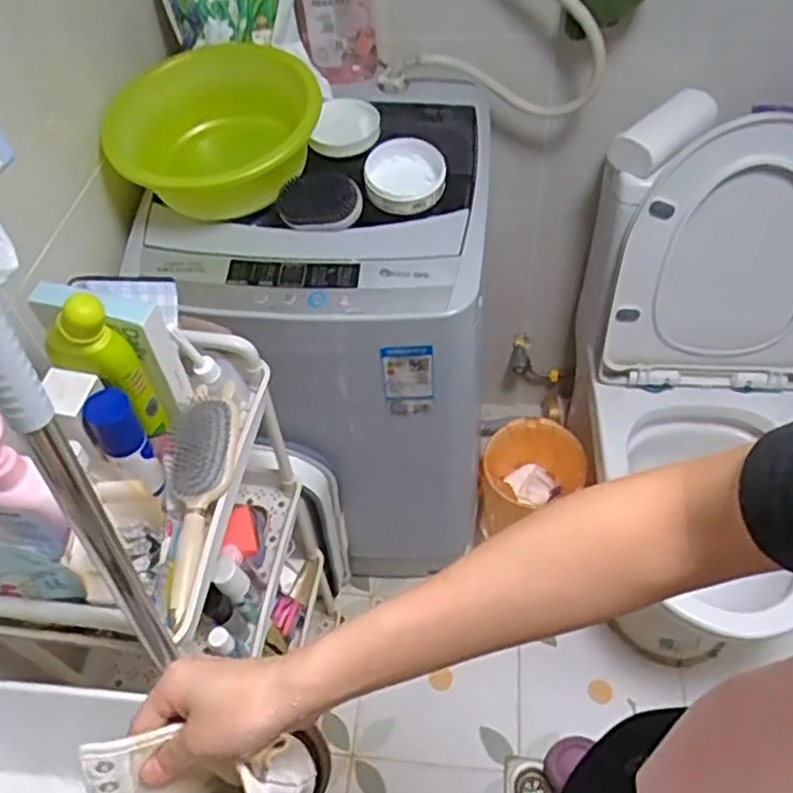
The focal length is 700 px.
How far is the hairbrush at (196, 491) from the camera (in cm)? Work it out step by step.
Opposite edges: (204, 386), (173, 630)
Actual size across the line of sight: about 24.0 cm
Size in pixels = sqrt((204 - 173)^2 + (630 - 386)^2) = 246 px
Distance = focal length * actual size / size in pixels = 700 * 24.0 / 246 = 68.3 cm
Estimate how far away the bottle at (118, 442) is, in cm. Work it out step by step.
Opposite edges: (102, 389), (156, 497)
Actual size across the line of sight: about 11.3 cm
Size in pixels = sqrt((156 - 102)^2 + (497 - 389)^2) = 121 px
Distance = focal length * actual size / size in pixels = 700 * 11.3 / 121 = 65.4 cm
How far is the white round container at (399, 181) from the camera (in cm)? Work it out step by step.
Opposite edges: (363, 175), (446, 175)
Actual size across the line of sight: about 10.7 cm
Size in pixels = 446 - 363 = 83 px
Distance = focal length * actual size / size in pixels = 700 * 10.7 / 83 = 90.2 cm
